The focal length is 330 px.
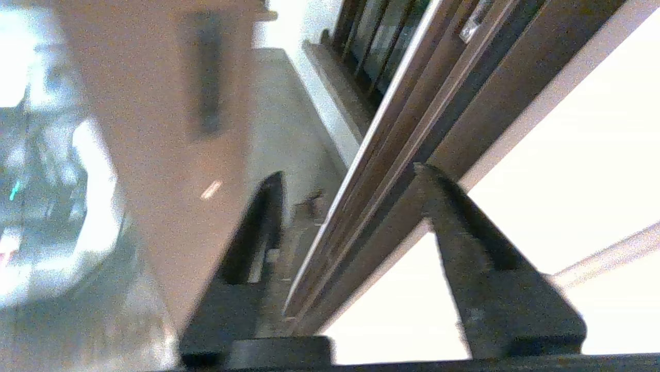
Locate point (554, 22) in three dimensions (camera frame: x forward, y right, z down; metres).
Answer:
(0.210, 0.143, -0.106)

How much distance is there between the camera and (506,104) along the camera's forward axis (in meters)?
0.26

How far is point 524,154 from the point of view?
269mm

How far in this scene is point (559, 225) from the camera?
0.28m

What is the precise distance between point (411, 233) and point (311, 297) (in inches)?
15.41

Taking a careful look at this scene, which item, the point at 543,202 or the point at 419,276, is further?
the point at 419,276

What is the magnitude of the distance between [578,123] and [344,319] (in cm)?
54.4

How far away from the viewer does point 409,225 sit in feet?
1.31

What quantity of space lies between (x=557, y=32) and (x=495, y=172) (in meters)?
0.12

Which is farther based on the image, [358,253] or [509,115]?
[358,253]

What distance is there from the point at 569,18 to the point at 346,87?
140.8cm

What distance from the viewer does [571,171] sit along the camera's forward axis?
254mm

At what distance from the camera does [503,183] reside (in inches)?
11.63

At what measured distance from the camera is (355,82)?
157.9 cm

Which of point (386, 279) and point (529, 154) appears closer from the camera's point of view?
point (529, 154)

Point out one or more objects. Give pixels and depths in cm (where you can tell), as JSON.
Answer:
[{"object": "slot handle", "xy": [209, 78]}, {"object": "fixed jamb", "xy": [428, 103]}, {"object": "white wall", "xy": [567, 155], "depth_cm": 24.9}]

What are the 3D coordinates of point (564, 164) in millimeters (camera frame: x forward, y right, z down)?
(254, 180, -18)

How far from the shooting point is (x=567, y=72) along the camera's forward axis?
8.60 inches
